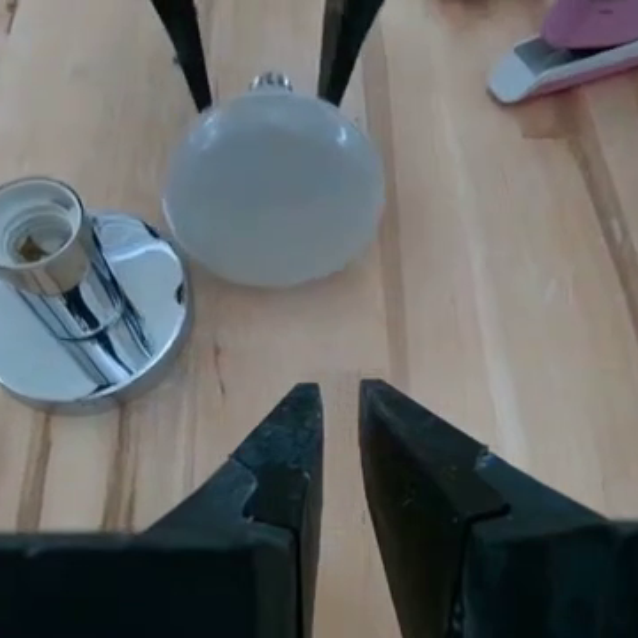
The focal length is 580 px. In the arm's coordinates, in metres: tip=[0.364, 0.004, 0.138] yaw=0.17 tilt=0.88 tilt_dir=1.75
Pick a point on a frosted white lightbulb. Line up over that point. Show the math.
Frosted white lightbulb: at (273, 185)
Where the gripper would land: (311, 541)
Gap right in the picture: about -0.014 m
Gap up in the picture: about 0.127 m
Picture right, in the arm's axes = (cos(yaw), sin(yaw)) = (cos(0.17), sin(0.17)) = (0.986, 0.169)
Picture up, in the arm's axes = (-sin(yaw), cos(yaw)) = (-0.169, 0.986)
Move = gap right * picture right + gap up * picture up = -0.014 * (0.986, 0.169) + 0.127 * (-0.169, 0.986) = (-0.035, 0.123) m
New position = tip + move = (0.364, 0.004) + (-0.035, 0.123) = (0.329, 0.127) m
Length of the move = sqrt((-0.035)^2 + 0.123^2) = 0.128 m
Lined up before moving (within 0.02 m)? 0.128 >= 0.02, so no
